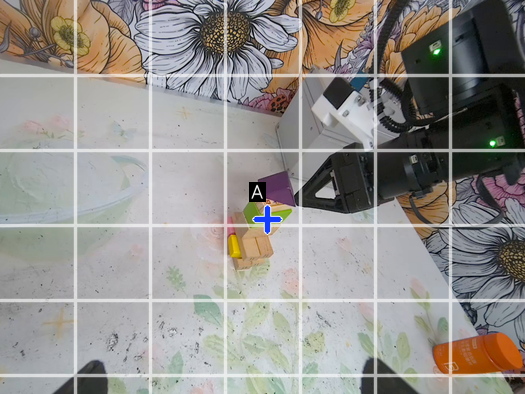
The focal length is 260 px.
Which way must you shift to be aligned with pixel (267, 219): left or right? right
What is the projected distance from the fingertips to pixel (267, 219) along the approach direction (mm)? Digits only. 274
